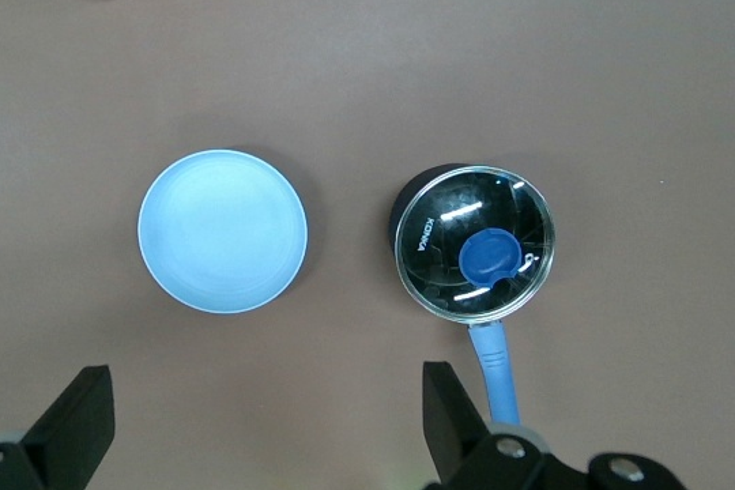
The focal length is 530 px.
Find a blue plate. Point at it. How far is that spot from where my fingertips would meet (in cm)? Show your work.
Where the fingertips would meet: at (268, 373), depth ≈ 16.4 cm
Blue plate: at (222, 229), depth ≈ 64.4 cm
Ahead = object depth - fingertip depth = 64.4 - 16.4 = 48.0 cm
Right of the fingertips ≈ -8.7 cm
Down from the fingertips ≈ -0.2 cm
Straight-line distance = sqrt(ahead^2 + right^2 + down^2) = sqrt(48.0^2 + (-8.7)^2 + (-0.2)^2) = 48.8 cm
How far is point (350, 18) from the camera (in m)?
0.606
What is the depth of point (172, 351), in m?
0.663
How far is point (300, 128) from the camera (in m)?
0.627
